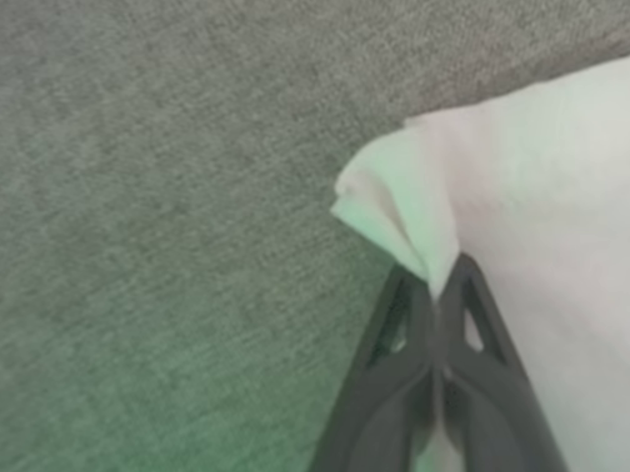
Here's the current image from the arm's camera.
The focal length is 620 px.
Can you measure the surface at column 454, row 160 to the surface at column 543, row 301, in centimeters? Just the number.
3

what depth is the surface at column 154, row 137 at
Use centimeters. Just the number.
12

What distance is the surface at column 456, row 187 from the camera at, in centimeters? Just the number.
10

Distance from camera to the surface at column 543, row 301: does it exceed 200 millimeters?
no

